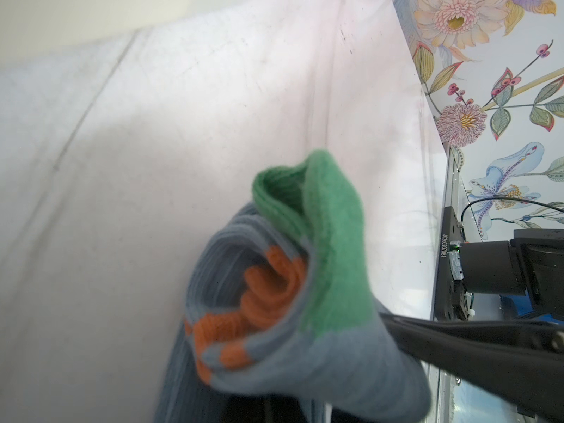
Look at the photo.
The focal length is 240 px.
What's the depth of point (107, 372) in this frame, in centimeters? 6.7
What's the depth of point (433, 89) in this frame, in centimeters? 51.8
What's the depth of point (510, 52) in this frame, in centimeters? 44.2
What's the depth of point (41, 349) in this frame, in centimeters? 5.7
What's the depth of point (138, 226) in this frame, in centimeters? 7.8
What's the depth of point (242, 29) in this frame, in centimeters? 13.0
